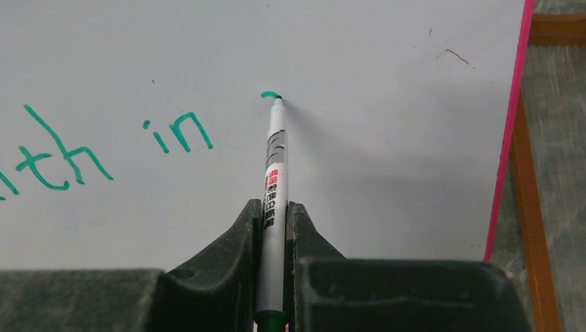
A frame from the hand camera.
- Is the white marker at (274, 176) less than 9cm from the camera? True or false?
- False.
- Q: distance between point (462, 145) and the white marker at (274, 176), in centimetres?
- Approximately 15.3cm.
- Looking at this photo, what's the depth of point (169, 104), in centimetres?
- Approximately 19.0cm.
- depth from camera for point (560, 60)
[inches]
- Approximately 16.6in.
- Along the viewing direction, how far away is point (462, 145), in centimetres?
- Approximately 23.5cm.
